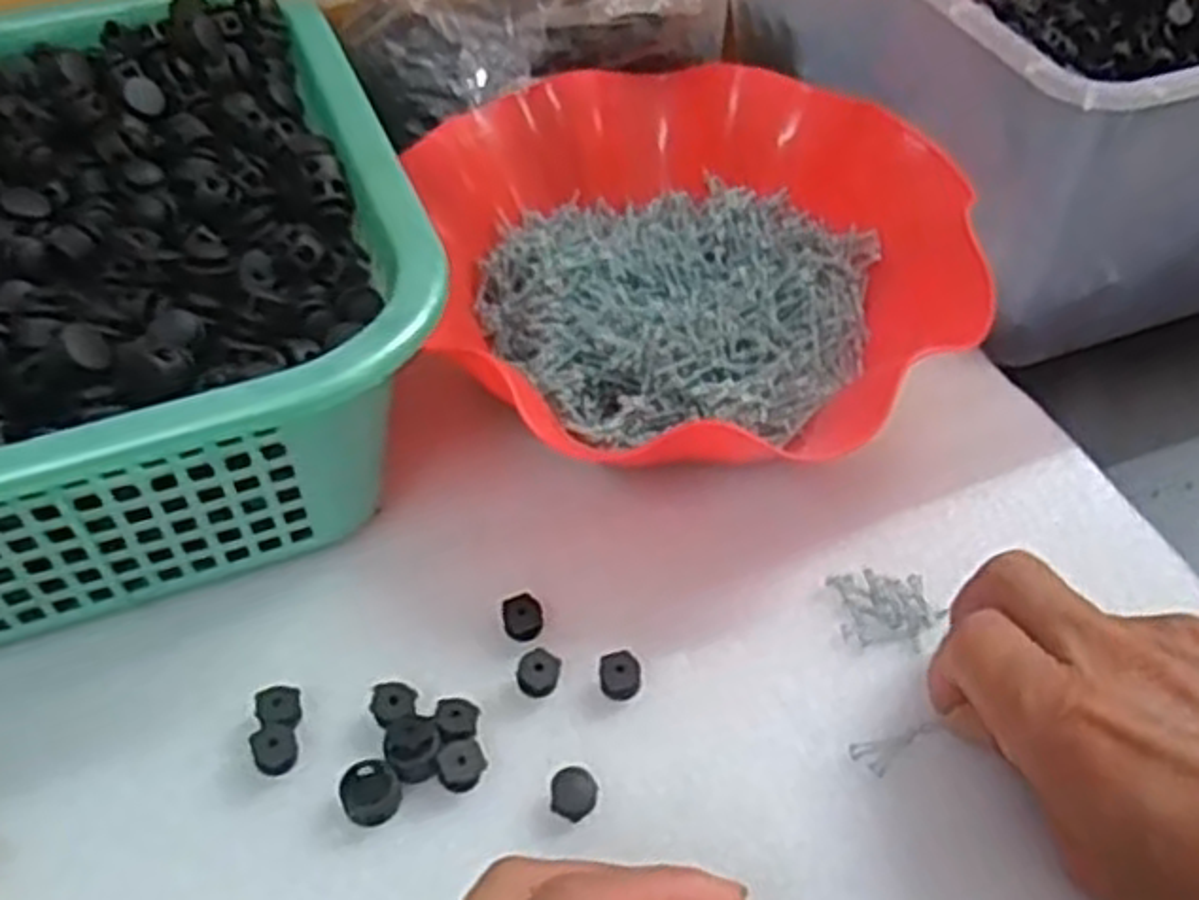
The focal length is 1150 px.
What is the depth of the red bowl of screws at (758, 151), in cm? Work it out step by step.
Endpoints: (450, 270), (992, 274)
Physical size ~ 21.8 cm
Apparent size = sqrt((992 - 450)**2 + (274 - 270)**2) = 542 px
Distance = focal length * physical size / apparent size = 1150 * 21.8 / 542 = 46.3 cm
